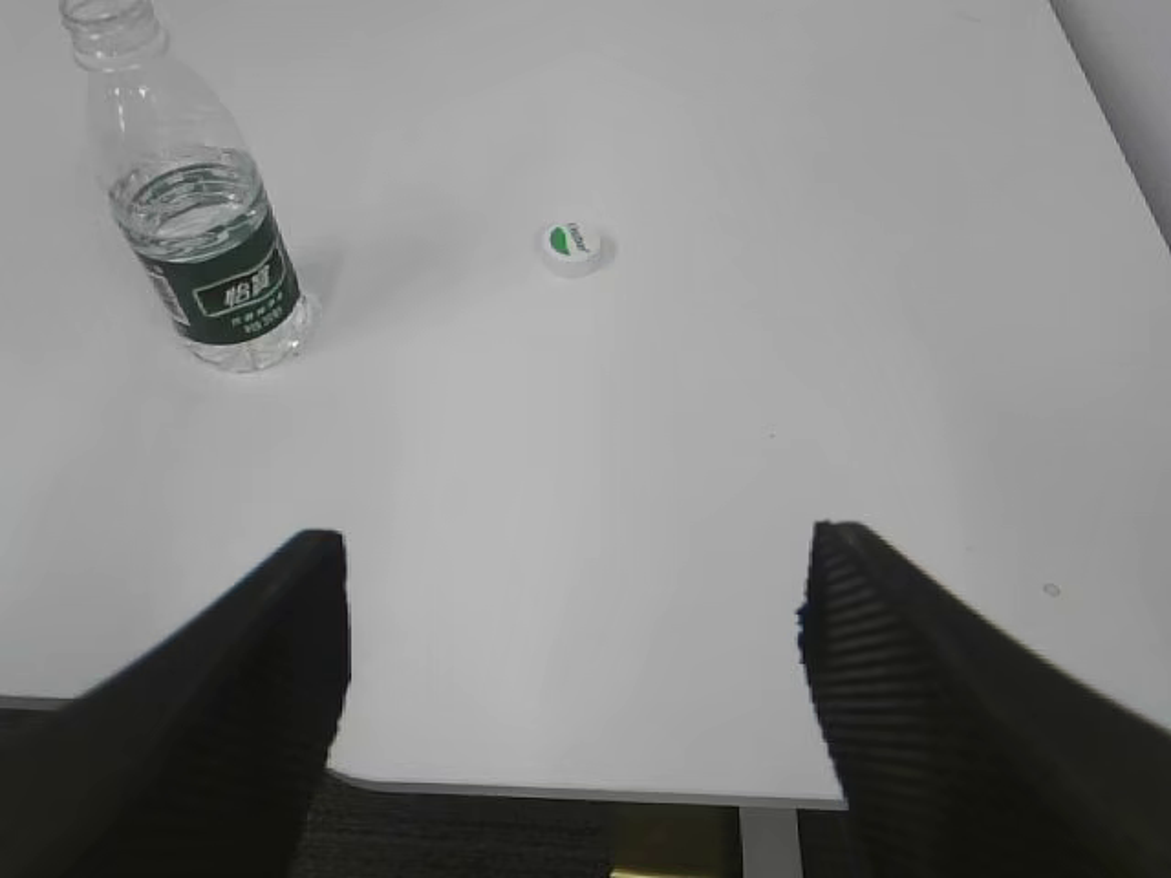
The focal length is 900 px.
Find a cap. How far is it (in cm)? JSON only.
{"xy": [573, 246], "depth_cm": 45.9}
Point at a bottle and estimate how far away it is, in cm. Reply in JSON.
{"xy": [193, 209], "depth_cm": 35.3}
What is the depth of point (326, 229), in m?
0.480
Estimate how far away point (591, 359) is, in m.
0.432
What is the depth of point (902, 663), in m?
0.091
